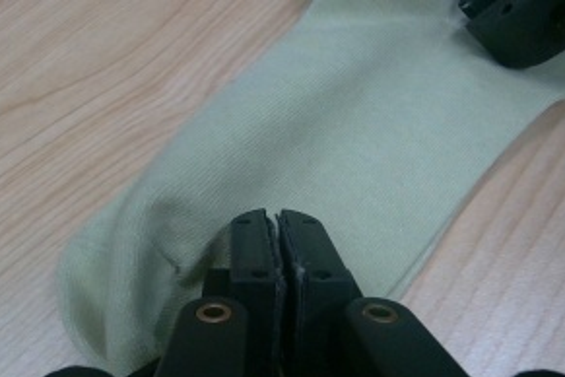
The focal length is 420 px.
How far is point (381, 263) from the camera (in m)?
0.100
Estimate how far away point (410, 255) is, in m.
0.106
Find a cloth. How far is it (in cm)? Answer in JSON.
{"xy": [354, 135], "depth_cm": 11.3}
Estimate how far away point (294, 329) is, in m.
0.075
